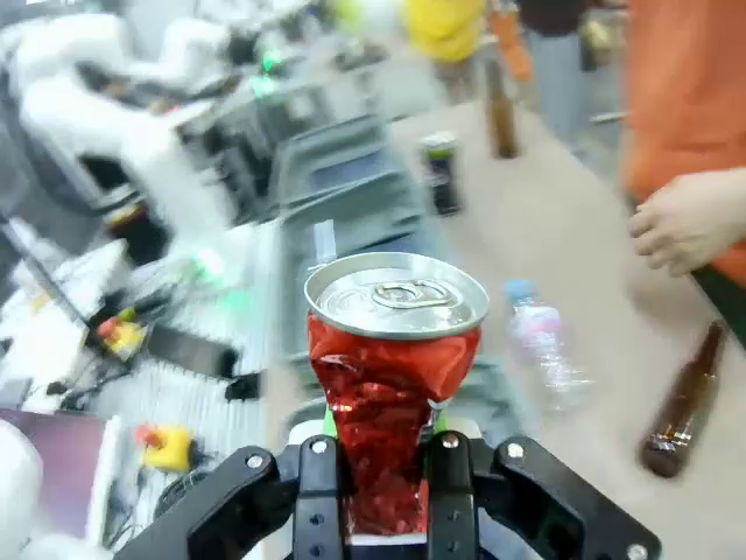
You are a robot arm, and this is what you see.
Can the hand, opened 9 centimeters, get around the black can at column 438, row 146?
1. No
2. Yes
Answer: 2.
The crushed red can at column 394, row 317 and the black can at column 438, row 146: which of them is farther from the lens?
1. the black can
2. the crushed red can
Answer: 1.
